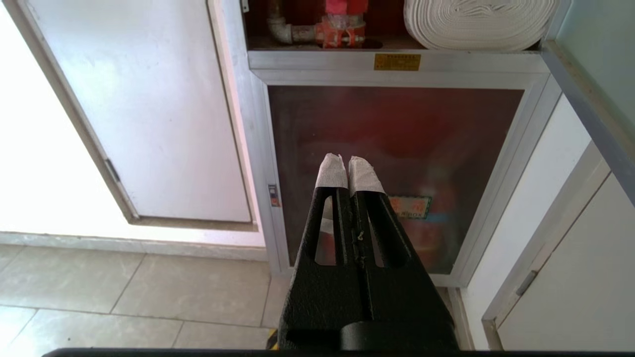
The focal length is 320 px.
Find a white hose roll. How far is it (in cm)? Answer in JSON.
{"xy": [479, 25], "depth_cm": 63.0}
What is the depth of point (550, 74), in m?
0.636
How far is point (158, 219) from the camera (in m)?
1.359
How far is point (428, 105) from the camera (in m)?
0.708
